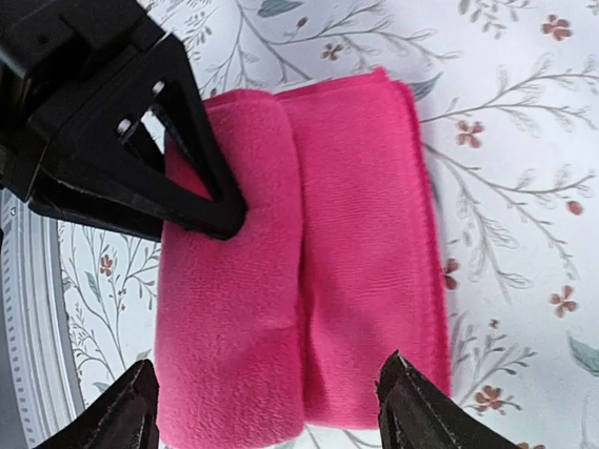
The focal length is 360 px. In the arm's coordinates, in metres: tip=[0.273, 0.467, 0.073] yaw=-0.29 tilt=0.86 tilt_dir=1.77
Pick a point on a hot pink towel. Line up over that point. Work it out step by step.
Hot pink towel: at (281, 318)
Where the gripper would land: (326, 352)
Gap right in the picture ≈ -0.013 m
Gap up in the picture ≈ 0.016 m
Picture right, in the arm's axes = (cos(yaw), sin(yaw)) = (cos(-0.29), sin(-0.29)) = (0.958, -0.286)
Picture up, in the arm's axes = (-sin(yaw), cos(yaw)) = (0.286, 0.958)
Move = gap right × picture right + gap up × picture up = -0.013 × (0.958, -0.286) + 0.016 × (0.286, 0.958) = (-0.008, 0.019) m
New position = tip + move = (0.273, 0.467) + (-0.008, 0.019) = (0.265, 0.486) m
Length of the move = √((-0.008)² + 0.019²) = 0.021 m
Lined up before moving (within 0.02 m)? 0.021 ≥ 0.02, so no
